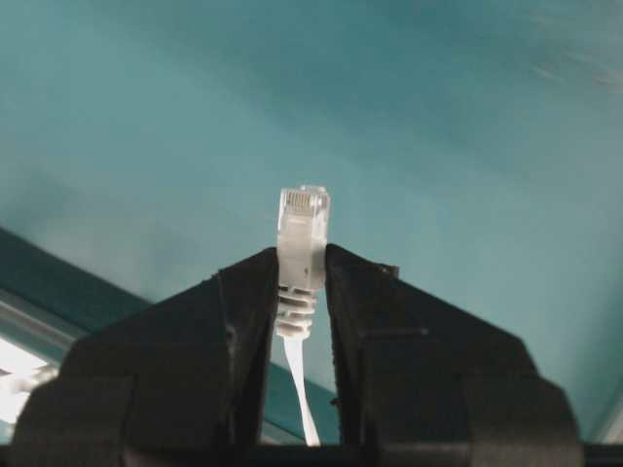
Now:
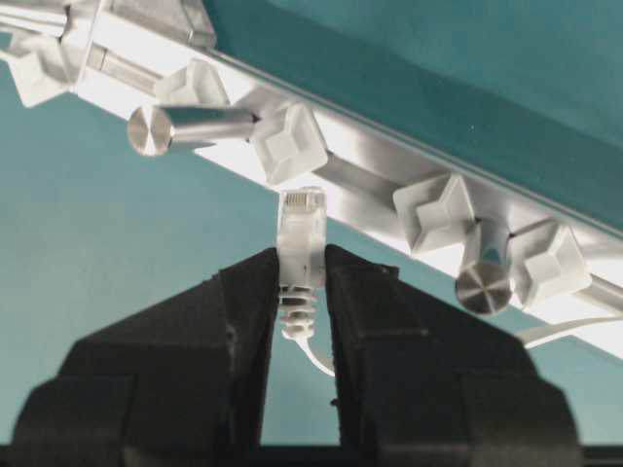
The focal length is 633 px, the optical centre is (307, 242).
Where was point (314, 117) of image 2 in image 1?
out of view
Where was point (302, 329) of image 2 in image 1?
moved
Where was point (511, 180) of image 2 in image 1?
hidden
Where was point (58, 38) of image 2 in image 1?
out of view
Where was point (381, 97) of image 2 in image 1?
[20, 275]
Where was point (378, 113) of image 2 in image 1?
[19, 288]
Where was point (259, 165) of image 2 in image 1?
out of view
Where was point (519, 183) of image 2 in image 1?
hidden
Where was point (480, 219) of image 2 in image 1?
hidden
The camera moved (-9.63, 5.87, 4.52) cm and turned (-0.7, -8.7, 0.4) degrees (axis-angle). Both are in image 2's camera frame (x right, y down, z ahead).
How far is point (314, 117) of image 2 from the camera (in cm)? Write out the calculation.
Same point in image 1: out of view, so can't triangulate
Depth ≈ 18.7 cm
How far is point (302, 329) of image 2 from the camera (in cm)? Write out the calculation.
Same point in image 1: it moved, so can't triangulate
Depth ≈ 16.4 cm
